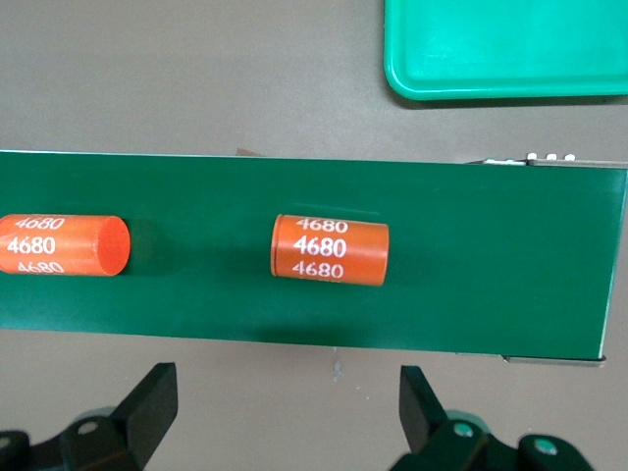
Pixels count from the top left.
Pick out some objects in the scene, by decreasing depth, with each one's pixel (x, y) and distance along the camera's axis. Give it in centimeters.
- green plastic tray: [435, 49]; 33.5 cm
- green plastic tray: [503, 260]; 29.1 cm
- orange cylinder: [44, 244]; 26.6 cm
- orange cylinder: [344, 251]; 25.5 cm

